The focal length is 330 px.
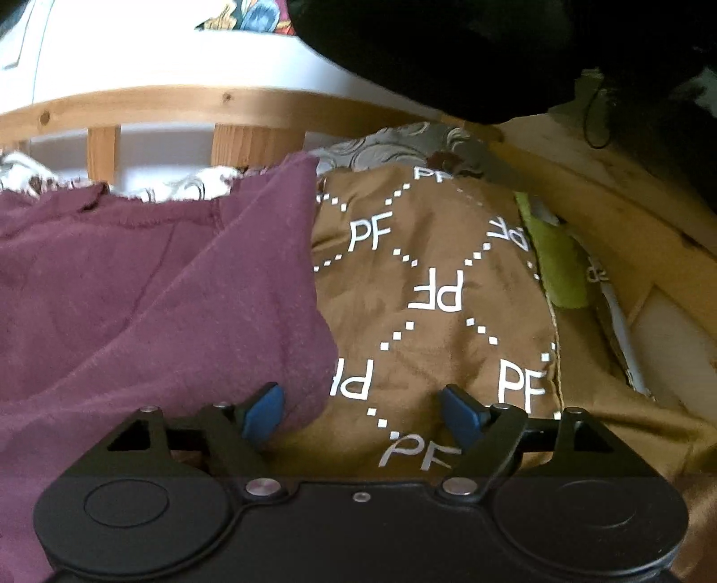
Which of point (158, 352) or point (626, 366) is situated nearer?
point (158, 352)

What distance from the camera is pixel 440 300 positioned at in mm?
198

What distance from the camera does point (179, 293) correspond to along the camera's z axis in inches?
7.96

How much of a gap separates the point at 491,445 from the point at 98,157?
0.52 meters

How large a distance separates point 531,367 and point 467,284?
64 millimetres

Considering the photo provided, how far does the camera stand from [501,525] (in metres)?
0.04

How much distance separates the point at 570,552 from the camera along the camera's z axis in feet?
0.11

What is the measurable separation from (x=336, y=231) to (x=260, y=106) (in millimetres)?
253

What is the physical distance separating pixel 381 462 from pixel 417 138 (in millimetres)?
307

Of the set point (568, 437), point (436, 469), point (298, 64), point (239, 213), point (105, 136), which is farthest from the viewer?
point (298, 64)

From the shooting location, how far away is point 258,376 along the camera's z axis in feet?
0.57

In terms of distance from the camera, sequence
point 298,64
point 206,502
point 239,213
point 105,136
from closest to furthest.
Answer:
1. point 206,502
2. point 239,213
3. point 105,136
4. point 298,64

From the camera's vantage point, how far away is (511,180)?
0.32 metres

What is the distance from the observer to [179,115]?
32.5 cm

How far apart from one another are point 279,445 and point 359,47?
254 mm

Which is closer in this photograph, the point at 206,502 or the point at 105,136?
the point at 206,502

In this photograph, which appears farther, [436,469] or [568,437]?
[436,469]

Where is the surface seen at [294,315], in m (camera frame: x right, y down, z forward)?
(-0.040, 0.004, 0.192)

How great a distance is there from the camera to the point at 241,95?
0.34 meters

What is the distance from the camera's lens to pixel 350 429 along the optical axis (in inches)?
6.56

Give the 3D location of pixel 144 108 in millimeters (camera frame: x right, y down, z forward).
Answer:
(-279, -256, 301)

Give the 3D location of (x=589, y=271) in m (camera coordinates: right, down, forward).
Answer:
(0.210, -0.035, 0.258)

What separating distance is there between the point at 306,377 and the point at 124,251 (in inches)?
7.16
